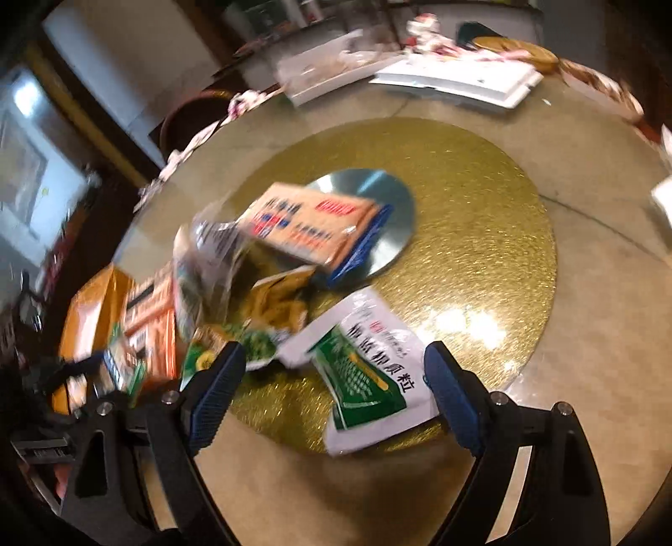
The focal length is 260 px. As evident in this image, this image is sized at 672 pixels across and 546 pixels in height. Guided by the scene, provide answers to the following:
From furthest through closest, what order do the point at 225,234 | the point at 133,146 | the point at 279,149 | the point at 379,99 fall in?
the point at 133,146, the point at 279,149, the point at 379,99, the point at 225,234

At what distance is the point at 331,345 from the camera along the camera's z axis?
0.422 ft

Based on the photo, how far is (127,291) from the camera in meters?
0.254

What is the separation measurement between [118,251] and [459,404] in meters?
0.691

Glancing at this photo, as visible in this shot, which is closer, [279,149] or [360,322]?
[360,322]

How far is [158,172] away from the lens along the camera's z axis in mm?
1283

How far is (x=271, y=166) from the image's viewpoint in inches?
11.21

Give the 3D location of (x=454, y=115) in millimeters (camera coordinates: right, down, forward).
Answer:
(141, -189, 234)

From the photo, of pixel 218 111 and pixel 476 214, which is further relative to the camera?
pixel 218 111

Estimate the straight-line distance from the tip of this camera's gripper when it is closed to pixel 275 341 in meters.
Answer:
0.033

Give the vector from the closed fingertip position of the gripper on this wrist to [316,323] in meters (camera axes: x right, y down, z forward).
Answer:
(-0.010, -0.012, 0.009)

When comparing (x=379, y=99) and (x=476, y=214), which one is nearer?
(x=476, y=214)

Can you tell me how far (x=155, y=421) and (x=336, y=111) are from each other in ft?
1.299

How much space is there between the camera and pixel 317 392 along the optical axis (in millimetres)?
144

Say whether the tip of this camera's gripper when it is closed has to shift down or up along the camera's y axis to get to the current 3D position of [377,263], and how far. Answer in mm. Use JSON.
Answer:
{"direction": "up", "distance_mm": 46}

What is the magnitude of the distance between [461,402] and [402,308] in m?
0.081

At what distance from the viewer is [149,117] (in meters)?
1.100

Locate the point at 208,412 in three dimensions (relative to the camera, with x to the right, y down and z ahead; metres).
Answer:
(-0.043, 0.047, 0.074)

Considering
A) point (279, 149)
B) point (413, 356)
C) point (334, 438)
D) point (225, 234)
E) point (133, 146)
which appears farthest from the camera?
point (133, 146)

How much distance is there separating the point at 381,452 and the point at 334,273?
0.115 metres

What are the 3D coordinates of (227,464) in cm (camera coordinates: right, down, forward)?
(-8.6, 15.1, 15.5)

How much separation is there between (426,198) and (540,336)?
0.413 ft

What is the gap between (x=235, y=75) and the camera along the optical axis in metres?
1.007

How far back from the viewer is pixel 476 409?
0.065m

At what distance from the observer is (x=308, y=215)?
17.5cm

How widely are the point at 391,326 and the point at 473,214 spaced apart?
10.1 centimetres

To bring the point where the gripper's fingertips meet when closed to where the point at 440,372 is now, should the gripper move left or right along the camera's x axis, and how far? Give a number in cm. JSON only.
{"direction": "right", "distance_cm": 4.2}
